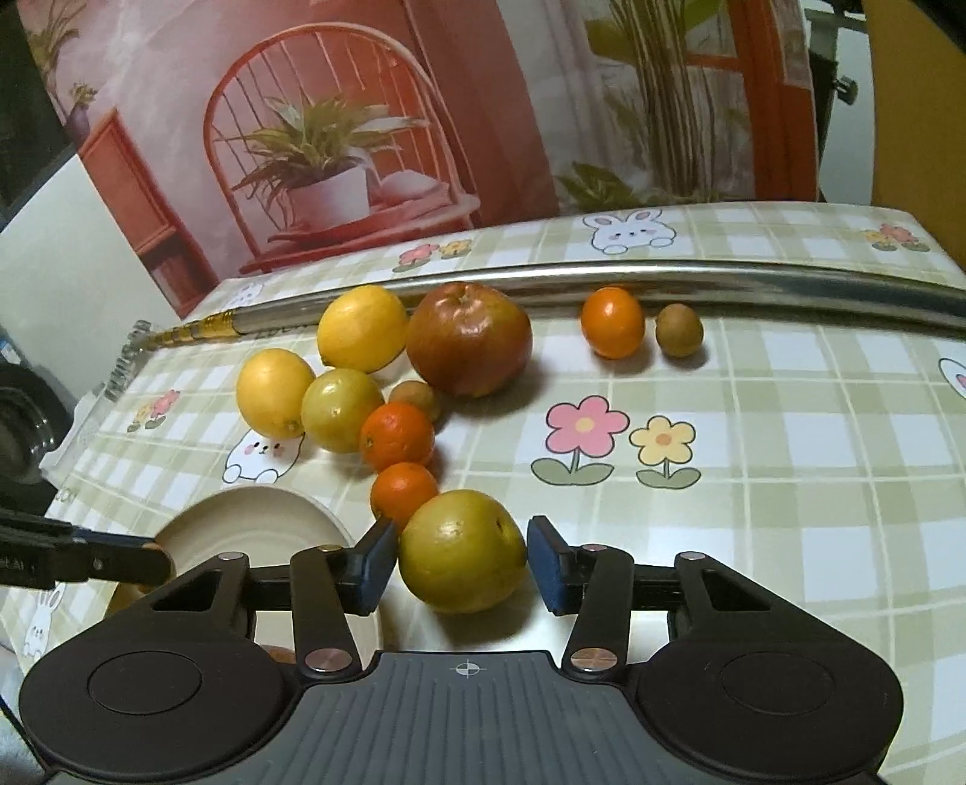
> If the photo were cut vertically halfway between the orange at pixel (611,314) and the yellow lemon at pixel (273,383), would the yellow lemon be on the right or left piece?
left
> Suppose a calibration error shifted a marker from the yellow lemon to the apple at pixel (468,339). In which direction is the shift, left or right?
right
